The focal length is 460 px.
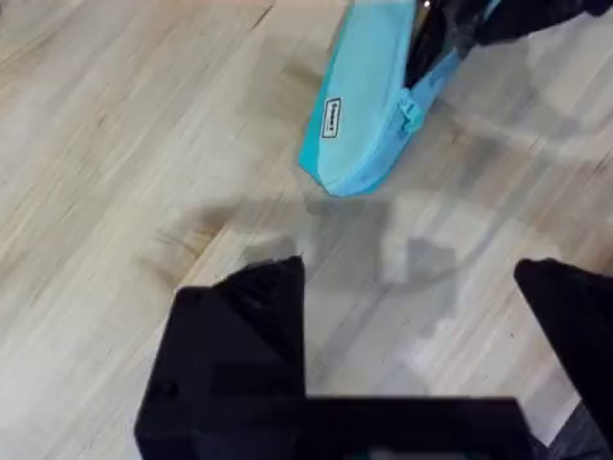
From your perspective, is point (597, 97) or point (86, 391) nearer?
point (86, 391)

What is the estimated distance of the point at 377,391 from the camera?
42.1 cm

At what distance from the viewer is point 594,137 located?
0.441 m

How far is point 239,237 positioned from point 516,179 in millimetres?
263

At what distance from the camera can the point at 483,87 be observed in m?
0.439

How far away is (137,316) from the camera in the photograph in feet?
1.363

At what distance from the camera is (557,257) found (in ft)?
1.425

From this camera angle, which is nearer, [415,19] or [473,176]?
[415,19]

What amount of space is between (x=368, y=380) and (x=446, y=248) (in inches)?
5.52

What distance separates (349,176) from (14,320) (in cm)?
32.0

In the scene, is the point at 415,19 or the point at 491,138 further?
the point at 491,138

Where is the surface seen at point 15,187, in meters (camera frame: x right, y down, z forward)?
(-0.260, -0.038, 0.417)

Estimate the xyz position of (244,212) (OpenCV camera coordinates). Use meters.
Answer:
(-0.056, -0.016, 0.424)

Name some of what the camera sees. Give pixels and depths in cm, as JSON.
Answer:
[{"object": "pale label", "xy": [336, 115], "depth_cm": 37.9}]

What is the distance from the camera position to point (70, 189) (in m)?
0.418

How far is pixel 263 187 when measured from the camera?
426 millimetres

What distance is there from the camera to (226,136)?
0.426 metres

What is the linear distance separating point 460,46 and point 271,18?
0.197 meters
